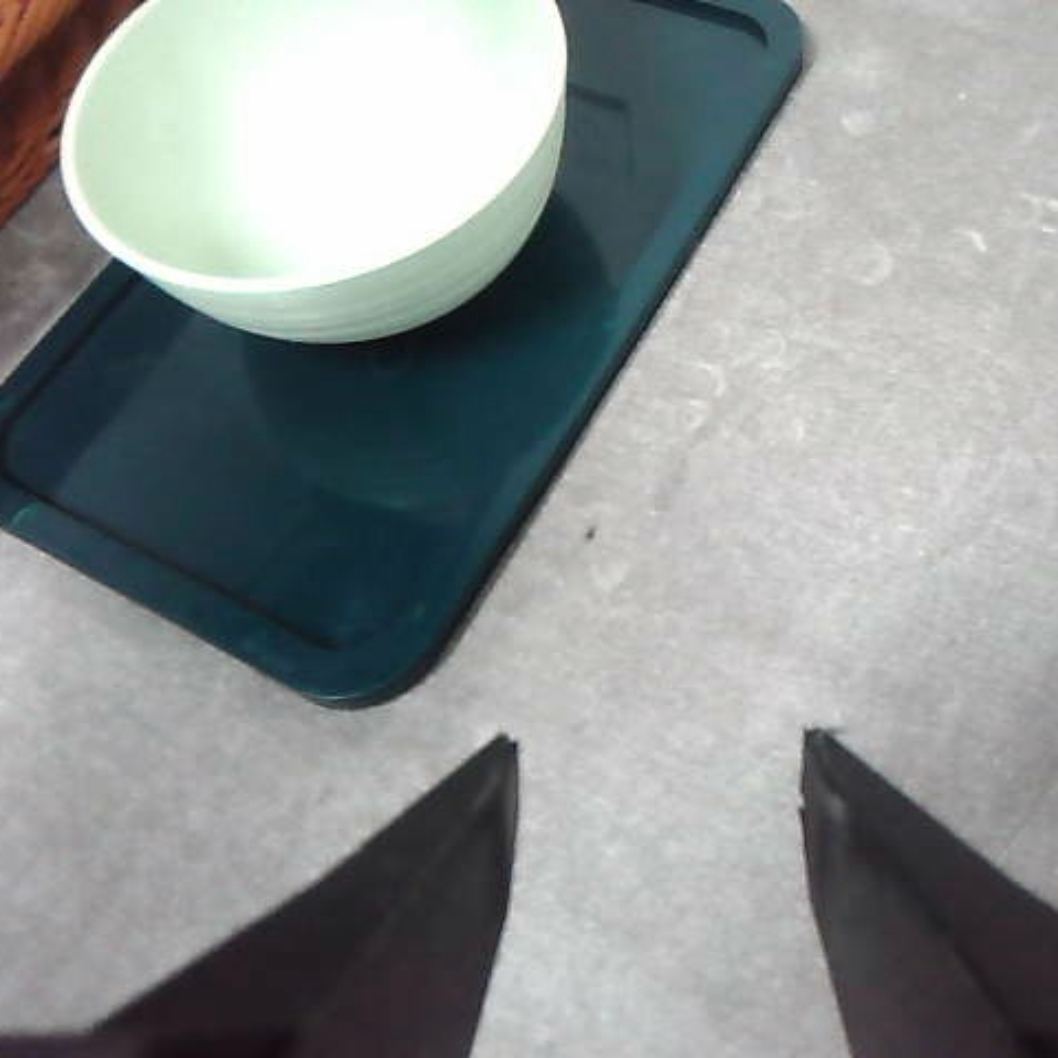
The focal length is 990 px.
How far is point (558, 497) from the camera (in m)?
0.274
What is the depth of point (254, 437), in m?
0.287
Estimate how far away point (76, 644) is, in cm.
26.8
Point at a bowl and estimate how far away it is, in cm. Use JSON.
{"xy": [320, 155], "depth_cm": 30.4}
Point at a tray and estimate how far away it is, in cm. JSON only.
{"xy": [371, 497], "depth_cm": 27.5}
